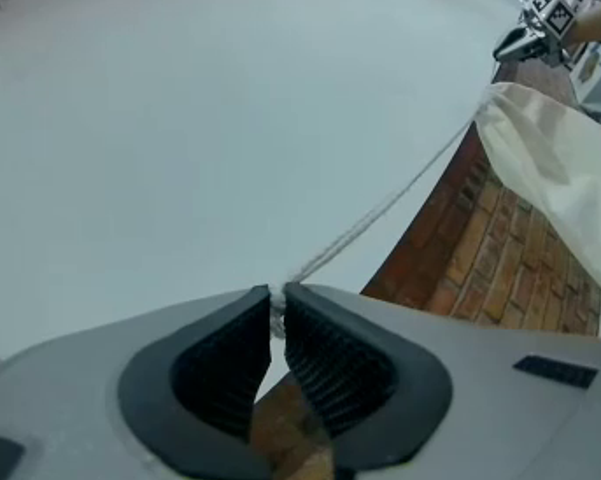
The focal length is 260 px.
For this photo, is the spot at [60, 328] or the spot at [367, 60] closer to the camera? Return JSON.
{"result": "spot at [60, 328]"}
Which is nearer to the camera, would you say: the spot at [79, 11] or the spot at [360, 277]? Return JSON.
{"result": "spot at [360, 277]"}
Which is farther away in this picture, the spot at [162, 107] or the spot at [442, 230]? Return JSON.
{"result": "spot at [442, 230]"}
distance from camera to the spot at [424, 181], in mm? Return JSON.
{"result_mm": 431}
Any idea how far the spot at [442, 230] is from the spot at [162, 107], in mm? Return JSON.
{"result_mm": 635}
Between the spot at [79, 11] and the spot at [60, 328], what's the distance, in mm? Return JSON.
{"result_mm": 977}
